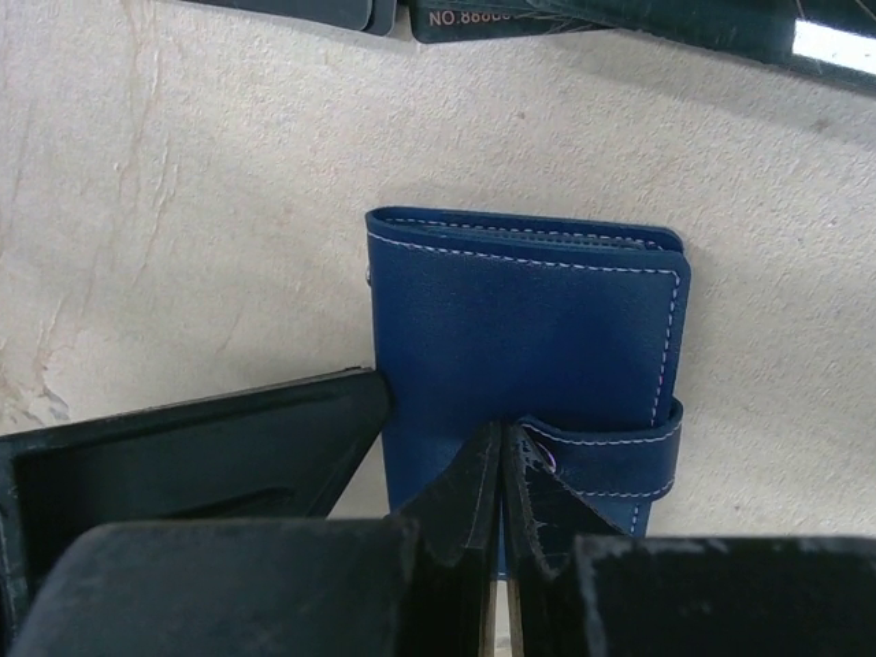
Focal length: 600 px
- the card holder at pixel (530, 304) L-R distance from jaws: Right: 0.6 cm
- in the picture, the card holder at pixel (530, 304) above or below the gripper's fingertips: Above
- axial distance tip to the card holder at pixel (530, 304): 1.7 cm
